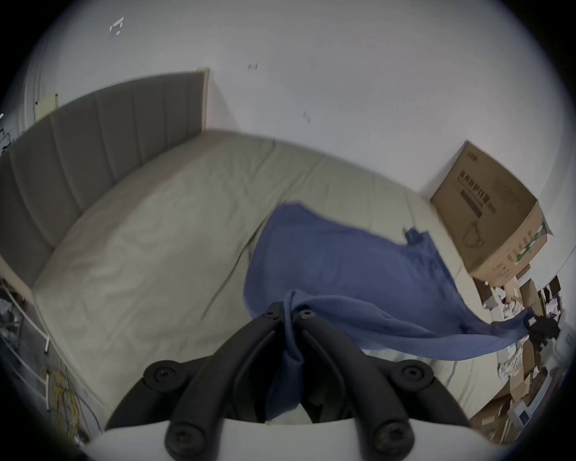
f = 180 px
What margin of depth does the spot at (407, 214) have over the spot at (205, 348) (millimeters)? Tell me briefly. Around 435 millimetres, I think.
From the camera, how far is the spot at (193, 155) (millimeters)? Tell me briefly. That's 603 millimetres.
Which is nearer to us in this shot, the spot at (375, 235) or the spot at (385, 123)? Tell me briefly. The spot at (375, 235) is closer.
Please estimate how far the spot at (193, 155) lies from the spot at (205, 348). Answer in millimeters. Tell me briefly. Looks like 672 millimetres.
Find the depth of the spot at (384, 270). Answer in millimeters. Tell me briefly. Its depth is about 379 millimetres.
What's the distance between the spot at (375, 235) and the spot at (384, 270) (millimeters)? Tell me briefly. Close to 115 millimetres.
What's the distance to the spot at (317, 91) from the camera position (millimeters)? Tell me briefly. 674 millimetres from the camera.
